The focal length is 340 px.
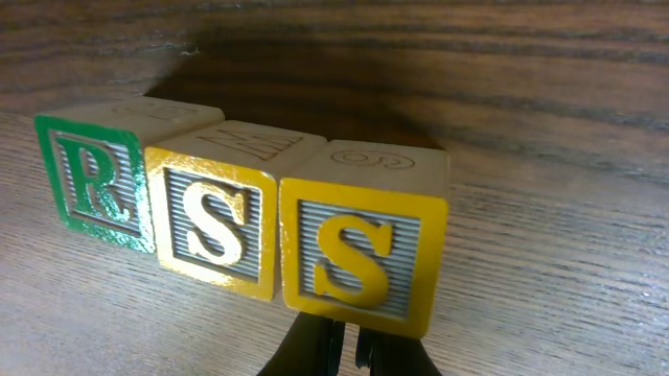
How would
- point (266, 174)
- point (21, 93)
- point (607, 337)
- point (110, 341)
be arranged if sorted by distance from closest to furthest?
point (266, 174)
point (607, 337)
point (21, 93)
point (110, 341)

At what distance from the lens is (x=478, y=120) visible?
7.6cm

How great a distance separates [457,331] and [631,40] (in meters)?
0.08

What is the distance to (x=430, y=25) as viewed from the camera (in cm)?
7.2

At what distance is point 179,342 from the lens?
0.14m

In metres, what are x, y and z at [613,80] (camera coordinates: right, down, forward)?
(0.055, -0.021, 0.066)

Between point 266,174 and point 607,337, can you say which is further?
point 607,337

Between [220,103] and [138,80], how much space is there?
1.11 inches

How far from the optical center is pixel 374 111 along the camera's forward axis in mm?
82

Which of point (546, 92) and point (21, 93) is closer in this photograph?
point (546, 92)

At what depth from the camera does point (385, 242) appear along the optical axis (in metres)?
0.06

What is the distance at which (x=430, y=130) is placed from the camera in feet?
0.26

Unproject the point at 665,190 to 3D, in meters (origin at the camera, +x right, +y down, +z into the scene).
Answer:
(0.069, 0.001, 0.070)

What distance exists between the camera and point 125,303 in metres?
0.14

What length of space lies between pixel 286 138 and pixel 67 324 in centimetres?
16.5

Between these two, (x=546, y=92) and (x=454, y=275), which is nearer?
(x=546, y=92)

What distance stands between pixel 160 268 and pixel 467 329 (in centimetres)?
10.9

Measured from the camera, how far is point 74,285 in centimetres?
15.1

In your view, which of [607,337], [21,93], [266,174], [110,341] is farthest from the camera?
[110,341]

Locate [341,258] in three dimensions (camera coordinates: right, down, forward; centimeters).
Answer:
(0.2, 1.3, 6.4)

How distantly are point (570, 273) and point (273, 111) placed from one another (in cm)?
8.5

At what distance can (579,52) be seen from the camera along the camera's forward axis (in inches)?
2.59

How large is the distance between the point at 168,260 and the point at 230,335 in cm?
6.5
